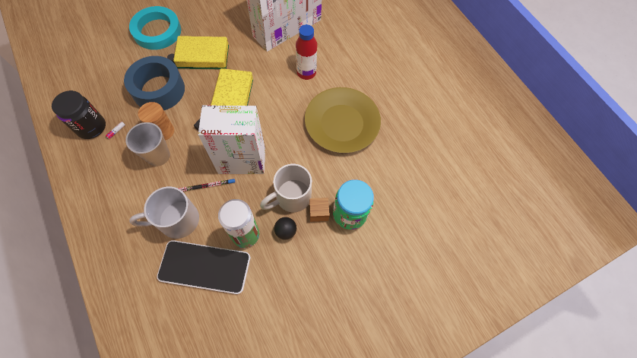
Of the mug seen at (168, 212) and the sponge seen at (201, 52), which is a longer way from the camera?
The sponge.
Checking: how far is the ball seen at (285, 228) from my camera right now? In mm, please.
Its depth is about 720 millimetres.
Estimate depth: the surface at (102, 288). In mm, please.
711 millimetres, roughly.
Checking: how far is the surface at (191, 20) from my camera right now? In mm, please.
The depth is 960 millimetres.
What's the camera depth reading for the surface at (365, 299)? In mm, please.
716 millimetres from the camera.
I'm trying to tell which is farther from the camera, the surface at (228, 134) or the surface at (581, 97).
The surface at (581, 97) is the more distant one.
